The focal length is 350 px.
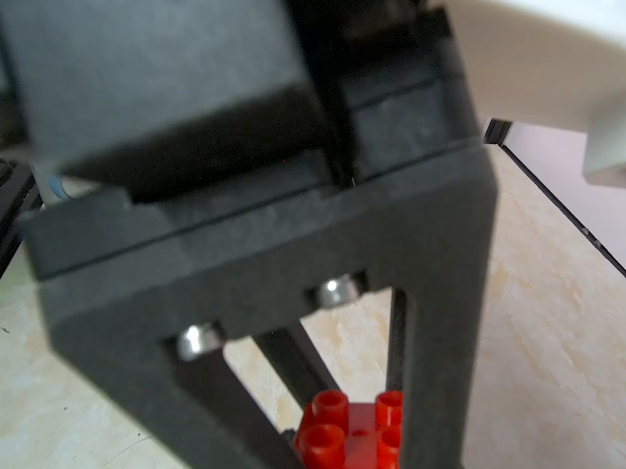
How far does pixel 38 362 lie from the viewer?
12.03 inches

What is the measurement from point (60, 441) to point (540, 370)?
1.327 feet

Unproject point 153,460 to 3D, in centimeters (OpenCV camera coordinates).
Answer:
(-11.0, 14.9, 25.5)

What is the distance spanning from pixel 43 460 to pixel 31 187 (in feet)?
1.01

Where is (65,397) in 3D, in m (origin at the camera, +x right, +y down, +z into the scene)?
(-0.183, 0.116, 0.285)

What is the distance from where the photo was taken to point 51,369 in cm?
30.1

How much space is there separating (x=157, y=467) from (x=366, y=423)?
0.24 m

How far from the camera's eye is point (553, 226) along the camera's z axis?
480mm

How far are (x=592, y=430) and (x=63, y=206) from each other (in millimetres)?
396

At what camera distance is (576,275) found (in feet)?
1.34

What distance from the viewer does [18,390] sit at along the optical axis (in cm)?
28.9

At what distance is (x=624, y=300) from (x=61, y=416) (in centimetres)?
58.4

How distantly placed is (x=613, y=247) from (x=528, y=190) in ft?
0.49

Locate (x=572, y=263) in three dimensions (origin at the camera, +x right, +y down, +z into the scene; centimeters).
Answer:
(35.4, 3.6, 42.3)

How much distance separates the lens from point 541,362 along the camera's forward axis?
0.32 meters

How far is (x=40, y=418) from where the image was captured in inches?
10.81

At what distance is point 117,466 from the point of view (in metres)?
0.25

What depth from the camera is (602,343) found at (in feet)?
1.10
